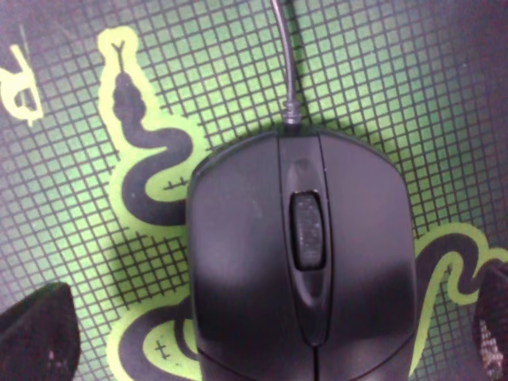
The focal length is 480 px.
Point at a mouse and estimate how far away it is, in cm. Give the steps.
Location: (302, 275)
Opposite edges: (188, 261), (413, 252)
Apparent size = √((413 - 188)² + (261 - 252)²) = 225 px
Physical size ≈ 5.8 cm
Depth = focal length · physical size / apparent size = 480 · 5.8 / 225 = 12.4 cm
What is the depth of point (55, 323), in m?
0.099
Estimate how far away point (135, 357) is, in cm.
14.7
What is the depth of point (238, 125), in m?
0.131
